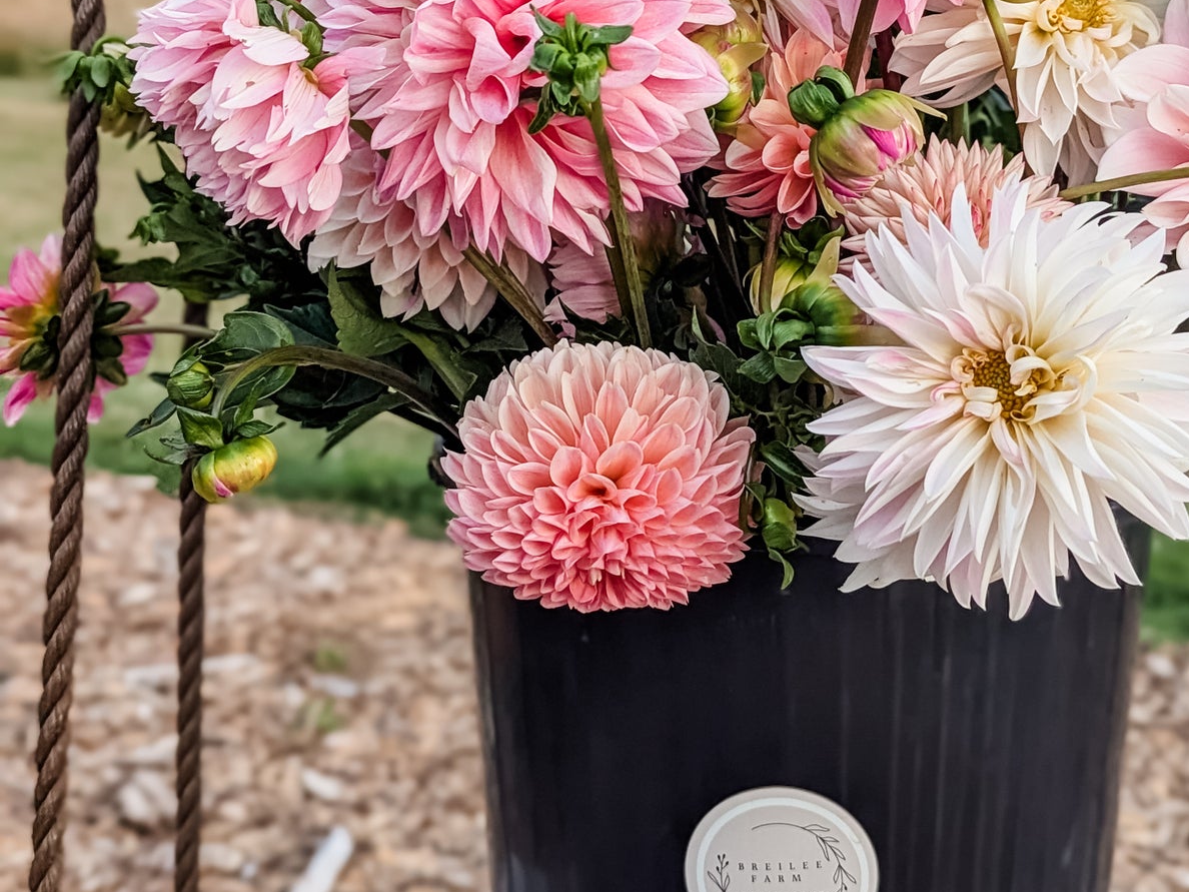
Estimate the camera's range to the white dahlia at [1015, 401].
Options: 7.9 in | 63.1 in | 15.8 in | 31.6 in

31.6 in

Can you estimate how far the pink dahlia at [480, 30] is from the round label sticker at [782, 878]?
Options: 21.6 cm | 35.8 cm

35.8 cm

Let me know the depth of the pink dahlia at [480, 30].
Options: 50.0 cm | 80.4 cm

80.4 cm

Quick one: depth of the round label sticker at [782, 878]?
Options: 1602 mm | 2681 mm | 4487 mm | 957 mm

957 mm

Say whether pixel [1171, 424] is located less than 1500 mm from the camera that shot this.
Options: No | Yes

Yes

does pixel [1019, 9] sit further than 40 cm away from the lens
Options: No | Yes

Yes

